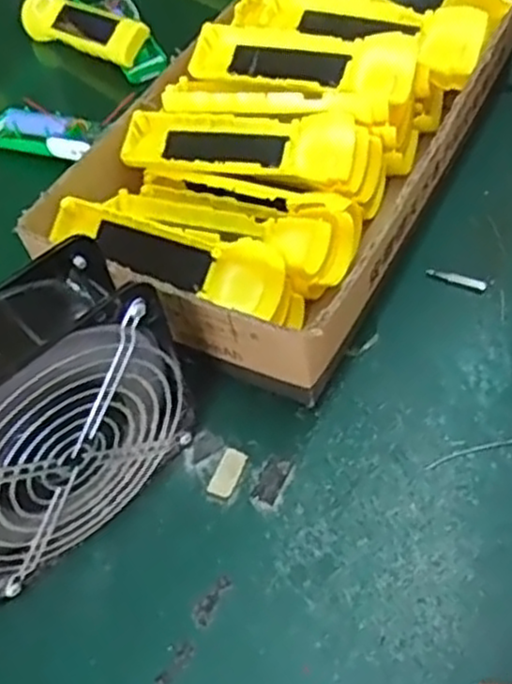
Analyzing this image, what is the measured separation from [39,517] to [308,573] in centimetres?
14.6

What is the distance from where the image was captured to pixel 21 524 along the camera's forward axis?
0.374m

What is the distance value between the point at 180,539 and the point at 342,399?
0.132 metres

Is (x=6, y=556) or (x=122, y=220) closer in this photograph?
(x=6, y=556)

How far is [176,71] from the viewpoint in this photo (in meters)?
0.576

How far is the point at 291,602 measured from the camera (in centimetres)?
39.9

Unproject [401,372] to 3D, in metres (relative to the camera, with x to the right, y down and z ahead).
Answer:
(0.094, 0.019, 0.480)

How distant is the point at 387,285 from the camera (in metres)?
0.521

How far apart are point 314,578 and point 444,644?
74 millimetres

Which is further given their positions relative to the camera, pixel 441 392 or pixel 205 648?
pixel 441 392

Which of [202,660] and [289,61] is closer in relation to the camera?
[202,660]

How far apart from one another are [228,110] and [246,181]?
62mm

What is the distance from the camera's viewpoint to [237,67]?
572 mm

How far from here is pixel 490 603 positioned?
0.387 metres

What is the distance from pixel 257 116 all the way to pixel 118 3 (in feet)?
1.148

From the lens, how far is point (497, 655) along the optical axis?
0.373 m

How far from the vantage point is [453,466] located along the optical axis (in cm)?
43.5

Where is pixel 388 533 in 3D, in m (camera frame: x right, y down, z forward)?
(0.074, 0.107, 0.415)

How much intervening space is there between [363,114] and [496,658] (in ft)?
1.149

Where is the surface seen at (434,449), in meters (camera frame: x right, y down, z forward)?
(0.106, 0.064, 0.442)

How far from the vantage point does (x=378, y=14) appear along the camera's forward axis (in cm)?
56.1

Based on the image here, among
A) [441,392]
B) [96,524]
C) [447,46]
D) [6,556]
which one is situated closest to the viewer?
[6,556]

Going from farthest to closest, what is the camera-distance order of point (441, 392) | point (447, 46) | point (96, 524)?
point (447, 46) → point (441, 392) → point (96, 524)
